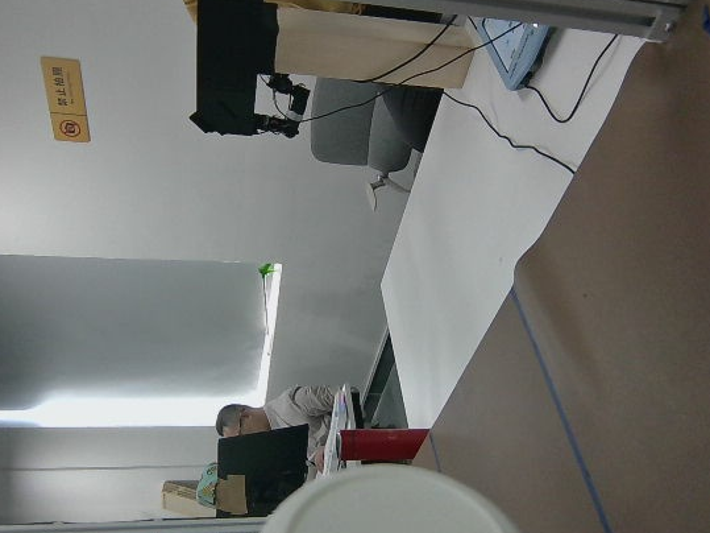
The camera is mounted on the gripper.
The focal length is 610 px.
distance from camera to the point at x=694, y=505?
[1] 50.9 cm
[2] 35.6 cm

1

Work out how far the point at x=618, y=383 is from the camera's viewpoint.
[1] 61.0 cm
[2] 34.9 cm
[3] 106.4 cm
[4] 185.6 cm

1

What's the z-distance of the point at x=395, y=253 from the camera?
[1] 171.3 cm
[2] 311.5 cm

1

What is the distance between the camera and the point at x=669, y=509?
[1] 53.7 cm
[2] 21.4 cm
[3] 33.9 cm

1

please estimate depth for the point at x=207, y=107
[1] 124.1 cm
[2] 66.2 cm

1

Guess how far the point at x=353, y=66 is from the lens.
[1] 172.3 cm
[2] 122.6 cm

2

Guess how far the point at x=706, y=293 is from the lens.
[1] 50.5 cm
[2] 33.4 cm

1

